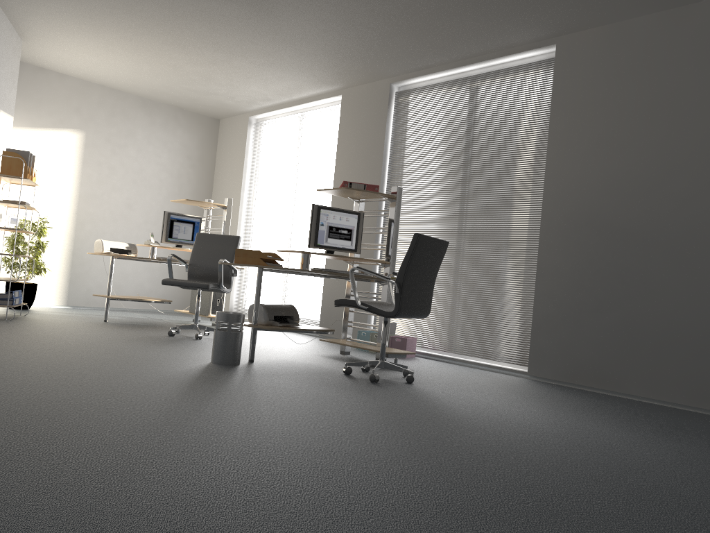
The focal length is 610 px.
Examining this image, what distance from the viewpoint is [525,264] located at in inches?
216

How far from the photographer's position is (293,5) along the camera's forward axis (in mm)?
5287

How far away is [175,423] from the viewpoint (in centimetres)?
258

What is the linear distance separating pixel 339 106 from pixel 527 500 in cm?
623

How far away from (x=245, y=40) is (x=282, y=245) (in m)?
2.92

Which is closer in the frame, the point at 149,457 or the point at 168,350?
the point at 149,457

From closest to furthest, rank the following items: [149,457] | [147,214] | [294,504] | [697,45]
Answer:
1. [294,504]
2. [149,457]
3. [697,45]
4. [147,214]

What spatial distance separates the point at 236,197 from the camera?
8.93 m

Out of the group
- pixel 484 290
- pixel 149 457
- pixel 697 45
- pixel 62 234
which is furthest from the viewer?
pixel 62 234

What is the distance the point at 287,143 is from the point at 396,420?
581cm

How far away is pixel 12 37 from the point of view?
21.1ft

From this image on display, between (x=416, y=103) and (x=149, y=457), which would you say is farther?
(x=416, y=103)

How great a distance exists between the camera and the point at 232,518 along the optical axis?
164 centimetres

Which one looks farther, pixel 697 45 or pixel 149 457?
pixel 697 45

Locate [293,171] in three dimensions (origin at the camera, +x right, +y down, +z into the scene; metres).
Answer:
(-0.82, -1.28, 8.25)

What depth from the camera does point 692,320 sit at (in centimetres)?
440

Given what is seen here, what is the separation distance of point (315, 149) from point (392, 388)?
447cm

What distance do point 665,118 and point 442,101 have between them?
7.58 ft

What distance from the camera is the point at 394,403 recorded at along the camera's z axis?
3.52m

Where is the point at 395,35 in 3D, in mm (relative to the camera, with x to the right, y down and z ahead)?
(375, -2138, 5686)

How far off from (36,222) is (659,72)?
22.2ft

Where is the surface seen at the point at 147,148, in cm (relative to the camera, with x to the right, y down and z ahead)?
(-293, -166, 868)

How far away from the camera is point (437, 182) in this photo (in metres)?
6.32
